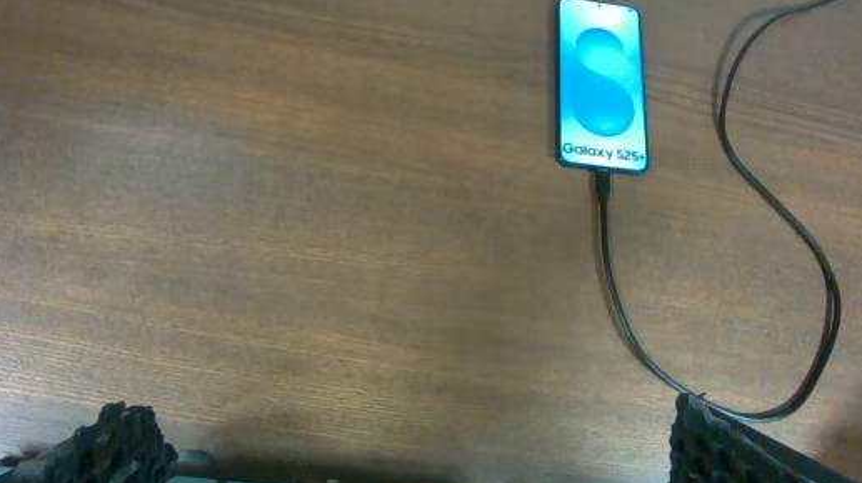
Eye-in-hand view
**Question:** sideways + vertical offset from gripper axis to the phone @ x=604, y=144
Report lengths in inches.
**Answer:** Right 5.7 in and down 1.8 in.

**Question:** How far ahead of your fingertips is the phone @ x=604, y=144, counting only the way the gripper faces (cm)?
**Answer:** 35.3 cm.

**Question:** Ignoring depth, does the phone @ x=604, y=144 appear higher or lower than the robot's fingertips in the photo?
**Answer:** Higher.

